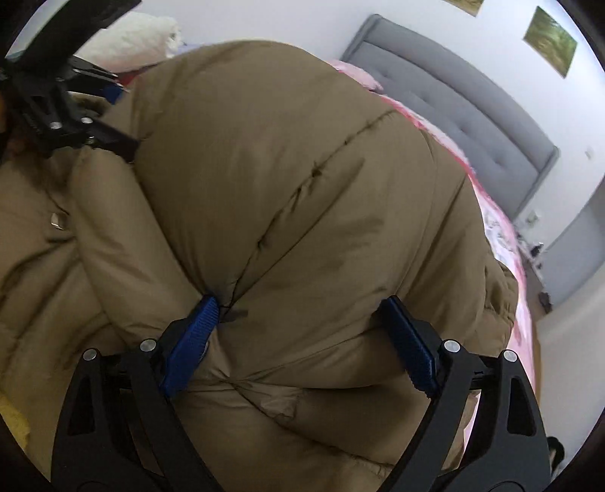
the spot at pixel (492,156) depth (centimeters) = 95.6
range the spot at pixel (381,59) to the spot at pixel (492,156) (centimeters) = 91.5
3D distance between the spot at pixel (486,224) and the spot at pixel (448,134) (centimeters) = 78.3
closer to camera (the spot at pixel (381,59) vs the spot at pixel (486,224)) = spot at pixel (486,224)
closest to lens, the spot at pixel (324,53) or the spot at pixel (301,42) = spot at pixel (301,42)
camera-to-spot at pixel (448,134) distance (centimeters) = 105.4
